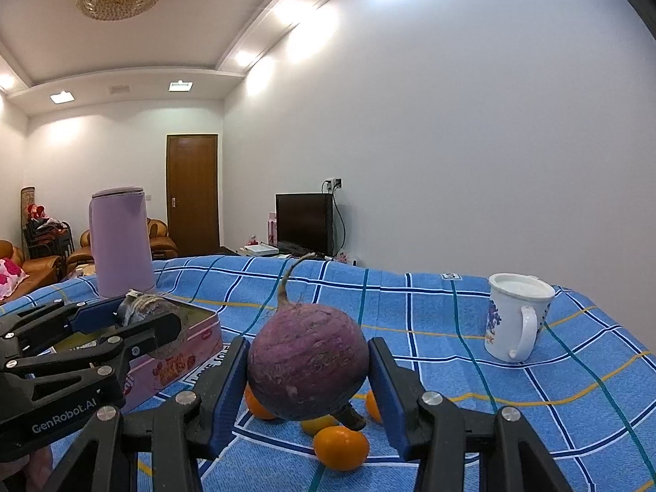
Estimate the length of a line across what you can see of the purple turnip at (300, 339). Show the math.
Physical size ≈ 4.3 cm
Opposite edges: (254, 337), (366, 344)
Apparent size = √((366 - 254)² + (344 - 337)²) = 112 px
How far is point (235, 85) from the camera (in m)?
3.491
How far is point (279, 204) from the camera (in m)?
2.404
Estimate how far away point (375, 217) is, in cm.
169.4
